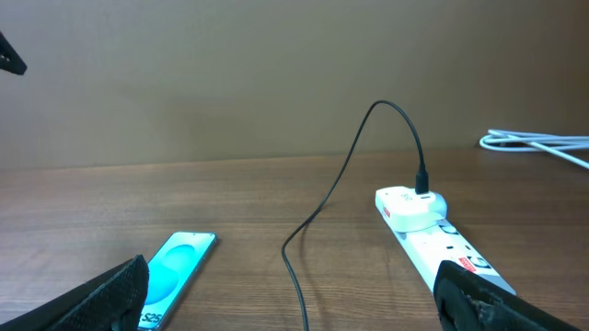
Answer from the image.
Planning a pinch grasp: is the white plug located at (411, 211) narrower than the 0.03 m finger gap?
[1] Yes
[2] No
2
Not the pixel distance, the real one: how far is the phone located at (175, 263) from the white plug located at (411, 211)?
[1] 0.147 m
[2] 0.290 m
2
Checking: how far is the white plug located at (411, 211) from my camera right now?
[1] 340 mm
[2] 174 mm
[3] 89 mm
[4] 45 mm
1
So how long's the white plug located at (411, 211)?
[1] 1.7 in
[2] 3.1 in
2
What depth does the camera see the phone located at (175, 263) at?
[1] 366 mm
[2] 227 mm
1
